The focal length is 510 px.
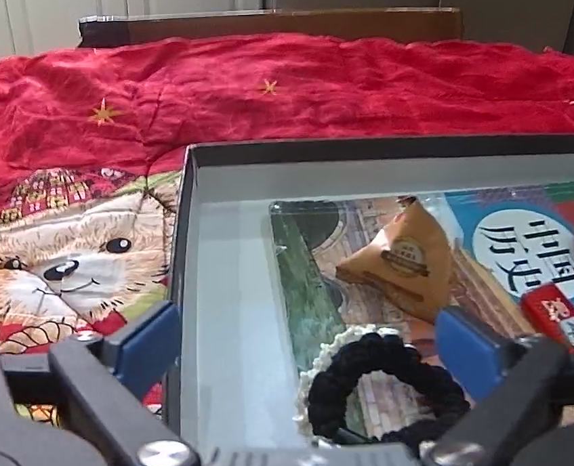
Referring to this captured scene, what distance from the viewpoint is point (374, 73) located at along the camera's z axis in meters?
0.417

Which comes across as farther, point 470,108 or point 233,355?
point 470,108

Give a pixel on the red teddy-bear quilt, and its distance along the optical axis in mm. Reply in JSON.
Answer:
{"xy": [49, 179], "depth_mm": 308}

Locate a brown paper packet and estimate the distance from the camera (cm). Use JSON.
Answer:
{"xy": [401, 260], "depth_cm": 21.5}

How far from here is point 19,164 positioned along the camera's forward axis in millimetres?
321

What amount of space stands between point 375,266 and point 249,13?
1.408 ft

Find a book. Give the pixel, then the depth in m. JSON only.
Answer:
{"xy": [320, 287], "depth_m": 0.244}

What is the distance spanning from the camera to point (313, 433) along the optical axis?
0.179 m

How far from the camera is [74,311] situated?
0.778ft

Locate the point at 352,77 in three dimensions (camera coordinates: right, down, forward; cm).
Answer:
(5.5, -13.3, 41.5)

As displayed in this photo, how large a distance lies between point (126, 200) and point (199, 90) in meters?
0.133

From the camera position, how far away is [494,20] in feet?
4.082

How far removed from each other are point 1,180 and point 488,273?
0.310 m

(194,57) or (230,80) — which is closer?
(230,80)

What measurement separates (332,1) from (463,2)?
36.6cm

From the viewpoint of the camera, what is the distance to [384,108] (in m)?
0.372

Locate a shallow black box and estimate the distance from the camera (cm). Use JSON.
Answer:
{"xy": [408, 148], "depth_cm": 28.7}

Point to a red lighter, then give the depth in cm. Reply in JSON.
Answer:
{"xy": [557, 314], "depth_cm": 21.4}

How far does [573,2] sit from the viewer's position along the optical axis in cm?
121.9

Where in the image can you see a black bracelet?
[387,389]

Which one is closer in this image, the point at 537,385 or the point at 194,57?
the point at 537,385

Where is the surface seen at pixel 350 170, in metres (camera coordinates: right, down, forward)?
(0.037, -0.036, 0.287)

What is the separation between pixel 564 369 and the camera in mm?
86
